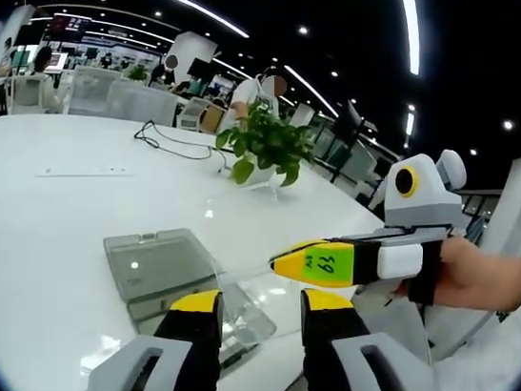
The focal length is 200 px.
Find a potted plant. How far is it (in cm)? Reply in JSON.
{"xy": [265, 142], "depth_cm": 63.1}
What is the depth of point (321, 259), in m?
0.107
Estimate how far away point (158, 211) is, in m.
0.393
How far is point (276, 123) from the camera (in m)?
0.640
